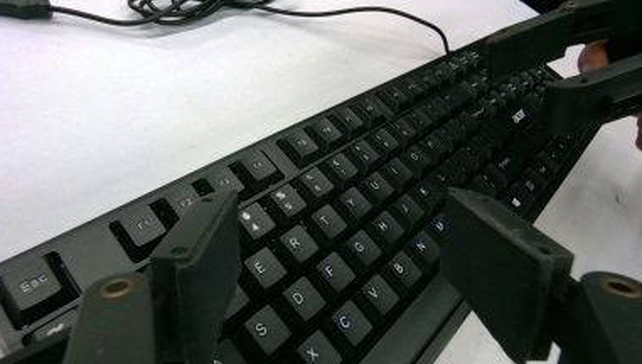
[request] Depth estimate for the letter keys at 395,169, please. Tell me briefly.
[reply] Roughly 201 mm.
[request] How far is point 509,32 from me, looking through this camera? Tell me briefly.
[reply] 185 mm from the camera.
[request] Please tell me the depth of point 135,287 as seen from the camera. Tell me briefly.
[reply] About 64 mm from the camera.
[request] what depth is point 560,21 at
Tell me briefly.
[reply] It's roughly 184 mm from the lens.
